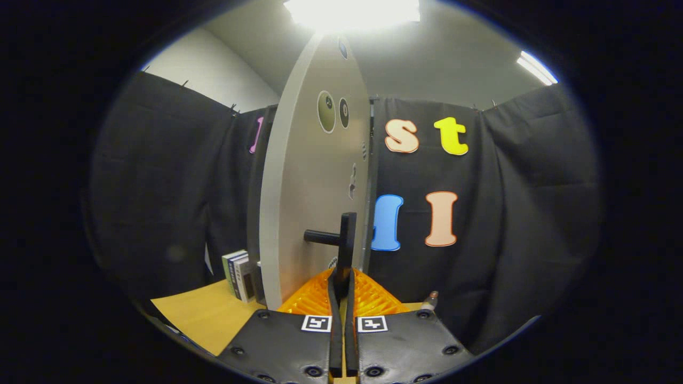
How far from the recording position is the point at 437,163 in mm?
733

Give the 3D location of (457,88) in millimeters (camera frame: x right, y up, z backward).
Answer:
(1302, 1495, -1320)

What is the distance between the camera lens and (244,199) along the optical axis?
35.81 inches

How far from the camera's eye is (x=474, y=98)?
1.35 m

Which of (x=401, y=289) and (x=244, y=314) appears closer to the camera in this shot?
(x=244, y=314)

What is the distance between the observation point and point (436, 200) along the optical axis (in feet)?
2.35

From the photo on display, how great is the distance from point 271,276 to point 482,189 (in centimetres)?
91.9

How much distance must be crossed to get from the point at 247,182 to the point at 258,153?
55.3 cm

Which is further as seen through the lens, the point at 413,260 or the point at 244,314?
the point at 413,260

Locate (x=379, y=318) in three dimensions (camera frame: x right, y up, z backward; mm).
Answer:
(15, -63, -61)

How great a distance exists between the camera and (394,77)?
146.7 cm

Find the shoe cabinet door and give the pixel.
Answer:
(312, 186)

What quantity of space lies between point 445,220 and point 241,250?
94.4cm

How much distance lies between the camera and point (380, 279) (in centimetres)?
71.4

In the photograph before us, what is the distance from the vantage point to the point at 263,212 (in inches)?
3.72

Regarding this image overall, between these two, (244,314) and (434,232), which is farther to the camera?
(434,232)

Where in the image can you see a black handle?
[345, 239]

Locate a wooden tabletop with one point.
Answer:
(203, 314)

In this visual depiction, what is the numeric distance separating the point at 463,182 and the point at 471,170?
3.44 inches

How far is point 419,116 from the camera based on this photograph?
77.5 centimetres
